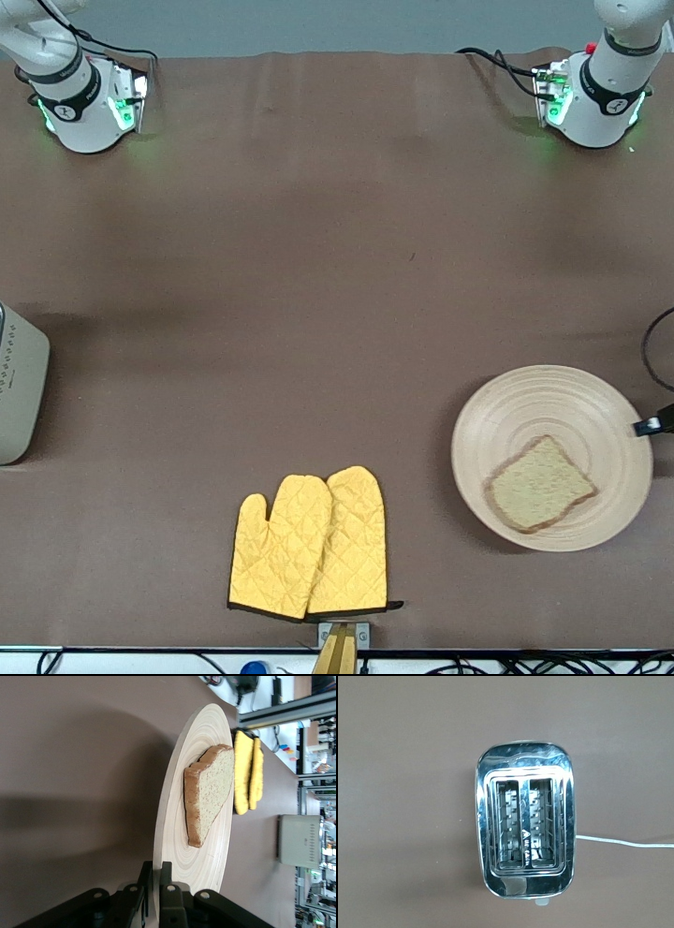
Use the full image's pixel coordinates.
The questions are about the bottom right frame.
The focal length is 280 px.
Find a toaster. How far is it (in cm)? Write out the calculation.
Pixel: (527, 828)
Edges: (523, 741), (527, 898)
Apparent size = sqrt((527 - 523)**2 + (898 - 741)**2) = 157 px
Real size ~ 24.7 cm
Depth = focal length * real size / apparent size = 280 * 24.7 / 157 = 44.1 cm
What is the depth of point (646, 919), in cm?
64.1
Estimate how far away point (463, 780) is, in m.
0.610
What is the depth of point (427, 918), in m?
0.661
